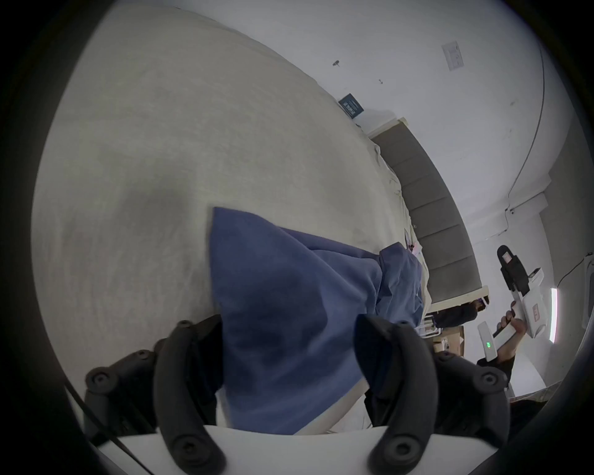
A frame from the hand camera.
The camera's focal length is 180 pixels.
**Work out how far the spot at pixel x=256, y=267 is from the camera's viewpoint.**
~118 millimeters

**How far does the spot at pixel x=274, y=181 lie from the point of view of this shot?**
~166 millimeters

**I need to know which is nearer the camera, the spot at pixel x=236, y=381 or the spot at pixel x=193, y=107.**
the spot at pixel x=236, y=381

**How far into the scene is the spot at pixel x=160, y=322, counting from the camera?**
~65 millimeters

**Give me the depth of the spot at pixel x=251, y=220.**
~125 millimeters

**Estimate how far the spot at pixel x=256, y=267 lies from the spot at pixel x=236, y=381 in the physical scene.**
~80 millimeters

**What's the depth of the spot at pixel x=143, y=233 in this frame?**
~71 millimeters

